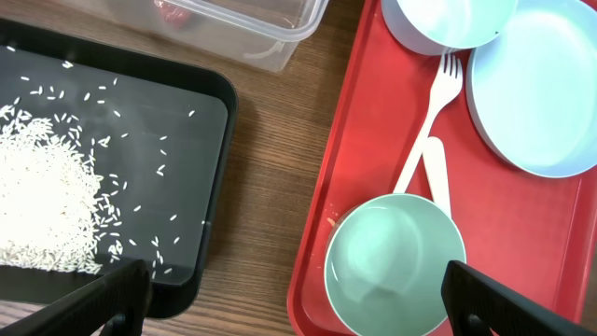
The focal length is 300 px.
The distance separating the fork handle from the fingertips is two hundred thirty millimetres.
